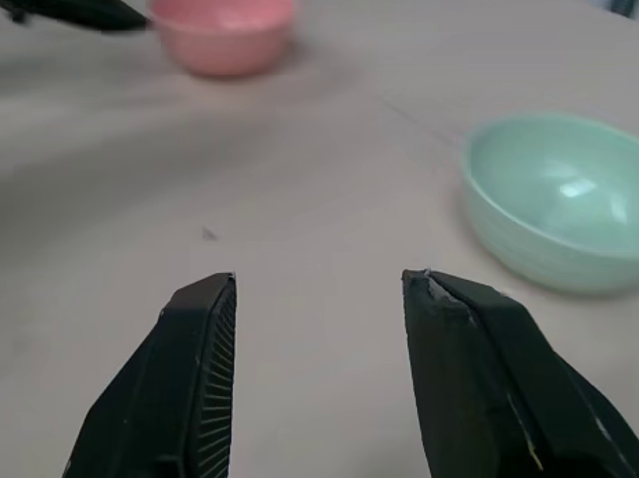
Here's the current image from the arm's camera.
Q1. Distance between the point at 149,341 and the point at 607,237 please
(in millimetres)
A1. 318

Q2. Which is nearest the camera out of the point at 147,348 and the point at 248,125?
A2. point at 147,348

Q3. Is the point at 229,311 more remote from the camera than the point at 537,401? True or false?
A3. true

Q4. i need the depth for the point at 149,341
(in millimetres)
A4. 71

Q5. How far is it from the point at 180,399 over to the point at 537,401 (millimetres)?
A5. 39

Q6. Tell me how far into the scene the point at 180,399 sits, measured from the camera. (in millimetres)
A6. 62

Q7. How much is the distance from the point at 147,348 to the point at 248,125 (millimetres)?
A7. 349

